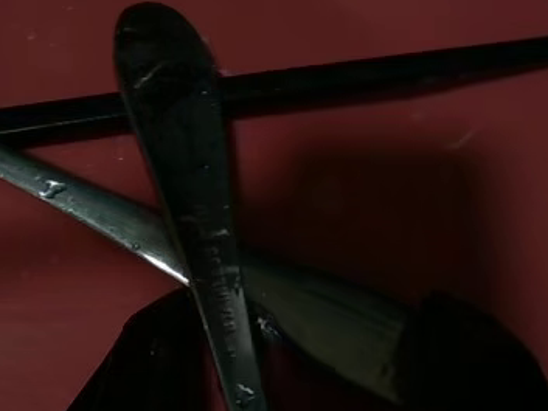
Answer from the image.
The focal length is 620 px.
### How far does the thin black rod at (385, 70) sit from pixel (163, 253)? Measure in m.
roughly 0.059 m

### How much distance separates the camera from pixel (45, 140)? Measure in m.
roughly 0.109 m

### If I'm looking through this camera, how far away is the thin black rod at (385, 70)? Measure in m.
roughly 0.126 m

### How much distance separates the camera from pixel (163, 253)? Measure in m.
roughly 0.103 m

